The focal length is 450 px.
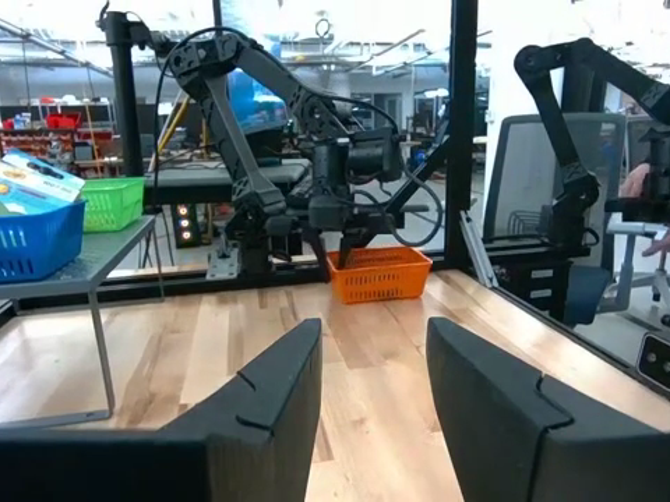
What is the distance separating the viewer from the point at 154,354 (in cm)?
53.4

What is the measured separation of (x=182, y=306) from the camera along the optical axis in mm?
683

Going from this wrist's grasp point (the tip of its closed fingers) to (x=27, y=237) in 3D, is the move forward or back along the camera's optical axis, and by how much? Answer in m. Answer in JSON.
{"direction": "forward", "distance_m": 0.248}

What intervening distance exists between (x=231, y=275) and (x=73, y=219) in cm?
35.4

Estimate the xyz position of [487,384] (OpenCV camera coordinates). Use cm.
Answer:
(2.5, 2.2, 7.4)

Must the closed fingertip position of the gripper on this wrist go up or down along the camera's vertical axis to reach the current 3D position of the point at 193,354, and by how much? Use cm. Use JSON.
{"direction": "down", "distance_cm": 10.2}

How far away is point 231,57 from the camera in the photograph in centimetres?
67.8

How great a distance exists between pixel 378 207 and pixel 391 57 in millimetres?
3505

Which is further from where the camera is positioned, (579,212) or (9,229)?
(579,212)

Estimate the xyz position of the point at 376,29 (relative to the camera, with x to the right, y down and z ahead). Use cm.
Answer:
(33.8, -181.3, 370.9)

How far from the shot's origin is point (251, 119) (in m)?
1.128

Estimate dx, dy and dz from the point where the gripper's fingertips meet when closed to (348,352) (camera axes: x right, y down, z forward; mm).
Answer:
(5, 97, 414)

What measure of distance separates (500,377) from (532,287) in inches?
33.10

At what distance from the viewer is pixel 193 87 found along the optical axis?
0.710 meters

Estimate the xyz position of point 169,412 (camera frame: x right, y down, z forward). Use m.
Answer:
(-0.155, 0.151, 0.421)

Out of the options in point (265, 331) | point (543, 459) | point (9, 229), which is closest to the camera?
point (543, 459)

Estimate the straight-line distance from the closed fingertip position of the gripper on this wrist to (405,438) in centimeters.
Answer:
29.8

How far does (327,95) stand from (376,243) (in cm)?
30.2

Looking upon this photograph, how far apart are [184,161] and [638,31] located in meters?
3.538

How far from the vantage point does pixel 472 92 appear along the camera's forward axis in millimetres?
733

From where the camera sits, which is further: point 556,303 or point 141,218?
point 556,303

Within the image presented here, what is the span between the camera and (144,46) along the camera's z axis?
44.29 inches

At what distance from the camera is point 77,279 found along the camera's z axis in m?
0.381

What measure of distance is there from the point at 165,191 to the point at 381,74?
10.295 ft

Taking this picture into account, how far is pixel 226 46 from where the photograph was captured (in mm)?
676

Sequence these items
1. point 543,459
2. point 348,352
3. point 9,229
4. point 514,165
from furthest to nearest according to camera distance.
point 514,165 → point 348,352 → point 9,229 → point 543,459

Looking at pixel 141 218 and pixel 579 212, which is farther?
pixel 579 212
